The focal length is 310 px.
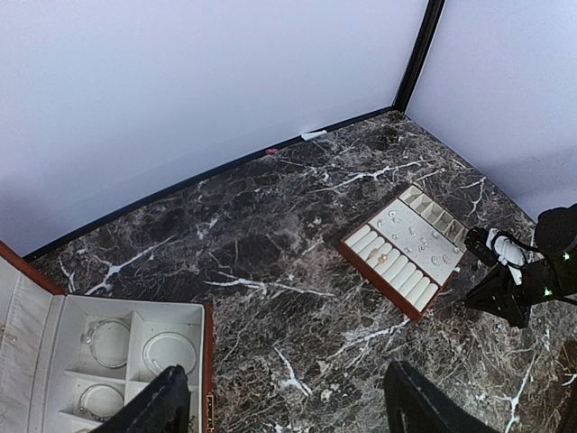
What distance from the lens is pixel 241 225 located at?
17.91 inches

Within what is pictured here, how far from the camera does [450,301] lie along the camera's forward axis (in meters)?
0.405

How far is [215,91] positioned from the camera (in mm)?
439

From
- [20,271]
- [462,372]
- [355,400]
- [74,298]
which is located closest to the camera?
[20,271]

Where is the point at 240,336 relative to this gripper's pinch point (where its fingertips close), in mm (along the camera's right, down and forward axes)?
(-51, 87, 256)

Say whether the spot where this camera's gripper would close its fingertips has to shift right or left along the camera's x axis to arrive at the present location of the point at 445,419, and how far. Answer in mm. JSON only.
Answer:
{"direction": "right", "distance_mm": 36}

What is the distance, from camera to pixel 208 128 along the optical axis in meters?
0.480

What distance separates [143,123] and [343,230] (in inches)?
13.28

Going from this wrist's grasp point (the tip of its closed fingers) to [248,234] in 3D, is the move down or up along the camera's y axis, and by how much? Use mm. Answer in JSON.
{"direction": "up", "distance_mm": 30}

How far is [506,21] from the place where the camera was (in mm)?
465

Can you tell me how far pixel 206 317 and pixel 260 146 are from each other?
374mm

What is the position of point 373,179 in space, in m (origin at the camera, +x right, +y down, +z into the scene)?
(0.173, -0.073, 0.557)

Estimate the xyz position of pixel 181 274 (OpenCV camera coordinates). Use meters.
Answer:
(-0.131, 0.075, 0.392)

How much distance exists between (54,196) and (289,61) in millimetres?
432

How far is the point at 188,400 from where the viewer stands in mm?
92

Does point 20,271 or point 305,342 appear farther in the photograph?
point 305,342

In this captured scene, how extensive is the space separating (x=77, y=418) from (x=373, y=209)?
0.514m

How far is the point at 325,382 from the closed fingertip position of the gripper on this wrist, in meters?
0.271

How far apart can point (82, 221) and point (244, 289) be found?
0.933 ft

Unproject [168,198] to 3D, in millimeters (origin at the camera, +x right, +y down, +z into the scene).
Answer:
(-180, -32, 472)

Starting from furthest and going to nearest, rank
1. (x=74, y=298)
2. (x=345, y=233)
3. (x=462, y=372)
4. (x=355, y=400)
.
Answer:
(x=345, y=233) → (x=462, y=372) → (x=355, y=400) → (x=74, y=298)

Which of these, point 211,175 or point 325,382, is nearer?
point 325,382

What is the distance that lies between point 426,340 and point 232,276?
0.910 ft

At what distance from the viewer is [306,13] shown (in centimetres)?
42.8

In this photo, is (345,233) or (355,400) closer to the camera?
(355,400)

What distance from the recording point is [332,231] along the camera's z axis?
0.467 meters

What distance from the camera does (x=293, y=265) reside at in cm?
42.1
